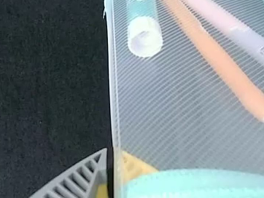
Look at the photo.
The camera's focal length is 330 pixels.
Prompt: Does pixel x=67, y=37 or pixel x=167, y=19 sit farther from the camera?
1: pixel x=67, y=37 2: pixel x=167, y=19
Response: 1

Prompt: Estimate the camera's range to pixel x=40, y=71.
1: 17.0 inches 2: 6.6 inches 3: 10.6 inches
Response: 3

Prompt: What's the distance from my viewpoint to pixel x=10, y=179?
1: 6.9 inches 2: 4.4 inches 3: 2.8 inches 4: 10.8 inches
Response: 4

Prompt: I'd like to know the distance between pixel x=10, y=179 and pixel x=67, y=37.
1: 5.0 inches 2: 9.7 inches 3: 2.6 inches
Response: 1

Prompt: What depth does the camera see pixel x=73, y=132 at?
1: 1.1 inches 2: 2.3 inches 3: 10.7 inches 4: 5.0 inches
Response: 3

Prompt: How much is the distance from pixel x=73, y=132 to pixel x=50, y=93?
1: 0.8 inches 2: 0.5 inches 3: 1.4 inches
Response: 3

Prompt: how far away is pixel x=40, y=71 from pixel x=167, y=19
1: 8.5 inches 2: 31.8 inches 3: 16.4 inches 4: 4.4 inches
Response: 4

